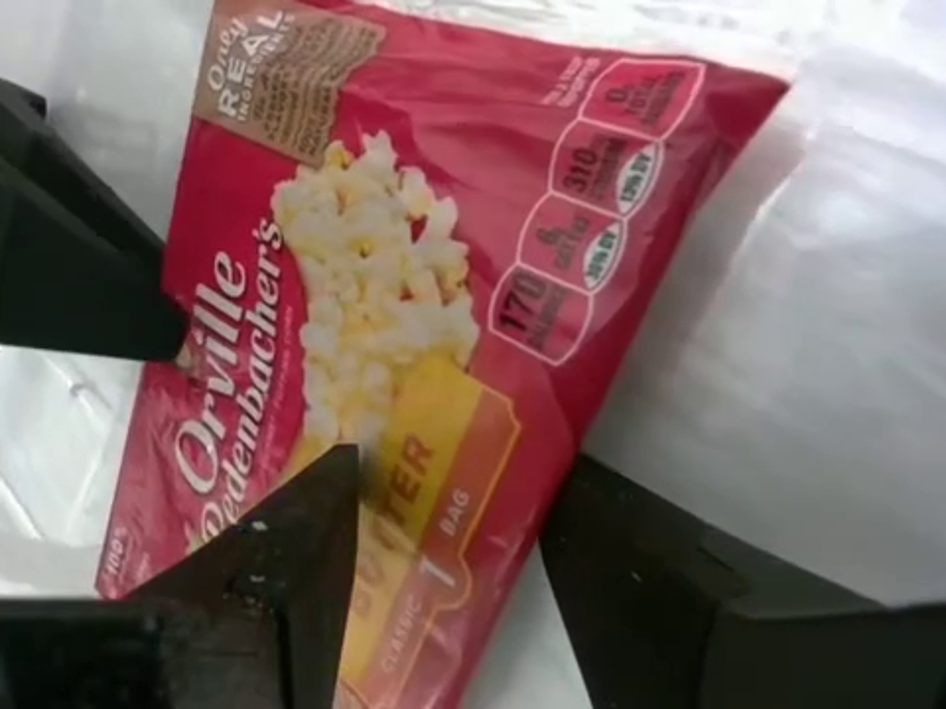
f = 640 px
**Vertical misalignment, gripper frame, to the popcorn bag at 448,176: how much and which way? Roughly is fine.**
In the tool frame, the up-or-down offset from the tool line to the popcorn bag at 448,176 is 5 cm up.

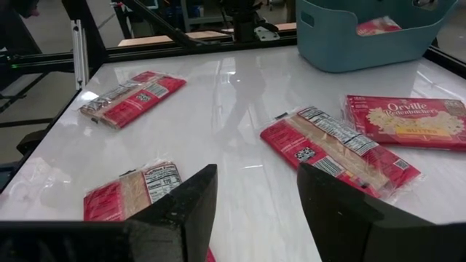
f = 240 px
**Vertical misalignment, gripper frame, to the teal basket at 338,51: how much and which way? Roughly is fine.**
In the tool frame, the up-or-down offset from the tool line to the teal basket is 4 cm up.

